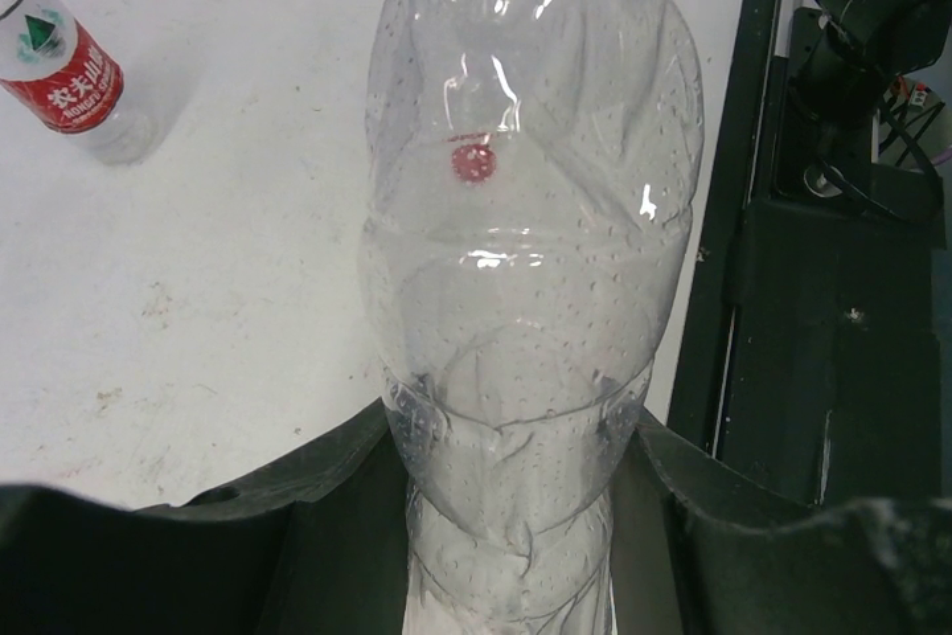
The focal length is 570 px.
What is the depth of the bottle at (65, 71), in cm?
36.2
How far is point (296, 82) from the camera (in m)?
0.464
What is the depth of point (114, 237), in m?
0.409
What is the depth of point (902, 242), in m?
0.408
